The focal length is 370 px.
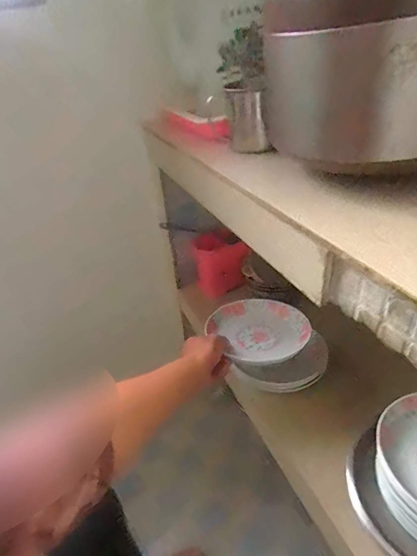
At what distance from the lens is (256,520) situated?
837 mm

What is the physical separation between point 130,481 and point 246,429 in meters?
0.326

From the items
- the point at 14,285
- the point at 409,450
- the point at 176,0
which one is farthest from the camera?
the point at 14,285

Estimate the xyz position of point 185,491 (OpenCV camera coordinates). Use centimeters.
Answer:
(-5.6, 53.7, 90.8)

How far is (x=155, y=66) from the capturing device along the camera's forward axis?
2.462 feet

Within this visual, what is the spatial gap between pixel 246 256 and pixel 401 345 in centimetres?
62.5

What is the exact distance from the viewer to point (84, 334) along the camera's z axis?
37.46 inches

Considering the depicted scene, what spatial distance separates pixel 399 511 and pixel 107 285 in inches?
28.61

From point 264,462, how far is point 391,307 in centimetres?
75.1

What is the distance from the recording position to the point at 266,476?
886 mm

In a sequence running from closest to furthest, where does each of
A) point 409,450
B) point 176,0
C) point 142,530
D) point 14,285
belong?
point 409,450 → point 176,0 → point 14,285 → point 142,530

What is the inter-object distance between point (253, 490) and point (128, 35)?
981 millimetres

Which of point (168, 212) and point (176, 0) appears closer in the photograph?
point (176, 0)

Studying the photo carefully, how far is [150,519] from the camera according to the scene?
88.0cm

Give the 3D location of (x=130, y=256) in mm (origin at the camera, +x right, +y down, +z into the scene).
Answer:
(-192, -51, 902)

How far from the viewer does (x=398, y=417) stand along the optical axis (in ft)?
1.579

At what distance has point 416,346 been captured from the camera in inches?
10.93

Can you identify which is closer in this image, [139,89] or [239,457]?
[139,89]

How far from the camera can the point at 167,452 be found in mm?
953

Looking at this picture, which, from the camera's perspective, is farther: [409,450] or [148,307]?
[148,307]

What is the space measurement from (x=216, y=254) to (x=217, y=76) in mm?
402

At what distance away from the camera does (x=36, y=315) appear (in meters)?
0.852

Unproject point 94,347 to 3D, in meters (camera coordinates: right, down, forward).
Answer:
(-0.307, 0.188, 0.981)
